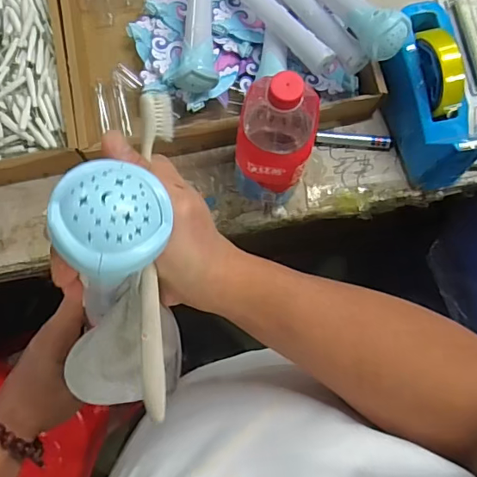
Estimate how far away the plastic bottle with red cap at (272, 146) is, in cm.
51.3
